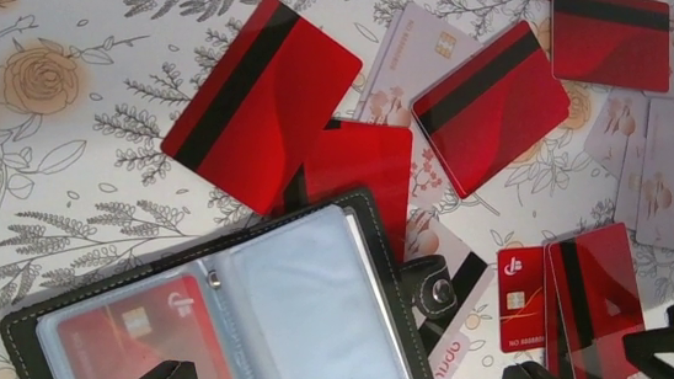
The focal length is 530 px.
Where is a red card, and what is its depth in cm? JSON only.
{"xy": [255, 116], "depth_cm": 23.3}
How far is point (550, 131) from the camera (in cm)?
28.7
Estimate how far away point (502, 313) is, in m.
0.275
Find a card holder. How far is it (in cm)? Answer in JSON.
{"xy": [303, 346], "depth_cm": 22.9}
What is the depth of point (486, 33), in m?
0.276
